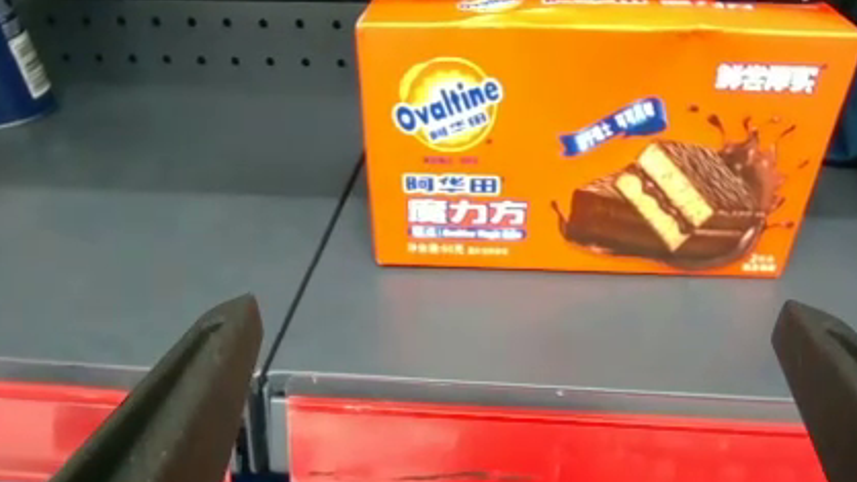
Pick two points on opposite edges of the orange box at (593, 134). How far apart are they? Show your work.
Physical span ~ 18.2 cm
Edge pixels: (365, 129), (826, 141)
Span in the image = sqrt((826 - 365)**2 + (141 - 129)**2) = 461 px
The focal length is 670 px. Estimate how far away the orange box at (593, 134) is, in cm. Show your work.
Depth = focal length * physical span / span in the image = 670 * 18.2 / 461 = 26.5 cm
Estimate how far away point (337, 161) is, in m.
0.38
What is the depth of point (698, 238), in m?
0.29
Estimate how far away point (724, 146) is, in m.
0.27
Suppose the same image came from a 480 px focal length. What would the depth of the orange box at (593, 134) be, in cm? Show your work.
Depth = focal length * physical span / span in the image = 480 * 18.2 / 461 = 19.0 cm
